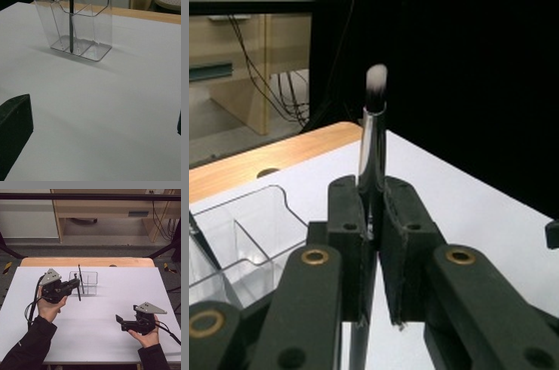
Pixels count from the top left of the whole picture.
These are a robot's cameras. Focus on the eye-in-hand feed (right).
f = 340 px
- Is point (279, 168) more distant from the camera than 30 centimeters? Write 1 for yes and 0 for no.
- 1
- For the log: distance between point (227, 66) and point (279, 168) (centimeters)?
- Looks like 114.7 centimeters.
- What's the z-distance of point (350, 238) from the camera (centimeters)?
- Its depth is about 7.9 centimeters.
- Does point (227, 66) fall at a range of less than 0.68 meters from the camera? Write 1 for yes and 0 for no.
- 0
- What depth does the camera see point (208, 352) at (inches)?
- 1.8 inches, roughly.
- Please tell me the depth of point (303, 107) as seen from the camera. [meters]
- Roughly 1.984 meters.
